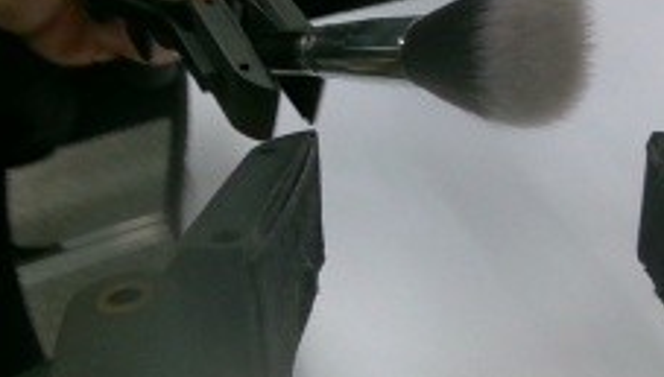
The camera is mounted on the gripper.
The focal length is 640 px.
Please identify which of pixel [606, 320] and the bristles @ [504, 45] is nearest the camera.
bristles @ [504, 45]

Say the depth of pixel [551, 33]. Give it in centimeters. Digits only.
9.1

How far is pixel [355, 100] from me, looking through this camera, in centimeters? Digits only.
43.3

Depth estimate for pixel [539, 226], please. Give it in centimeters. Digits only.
30.6

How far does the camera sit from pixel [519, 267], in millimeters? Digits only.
290

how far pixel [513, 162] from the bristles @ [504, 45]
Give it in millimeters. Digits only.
268

